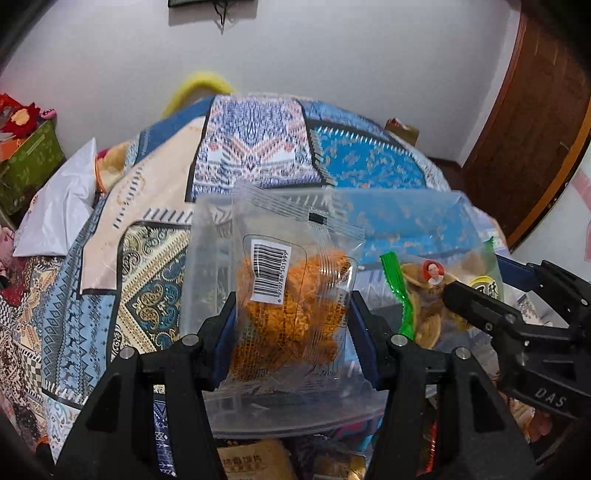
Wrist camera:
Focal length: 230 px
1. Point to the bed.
column 259, row 148
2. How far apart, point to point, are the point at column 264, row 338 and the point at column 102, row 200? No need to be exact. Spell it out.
three hundred sixty-five millimetres
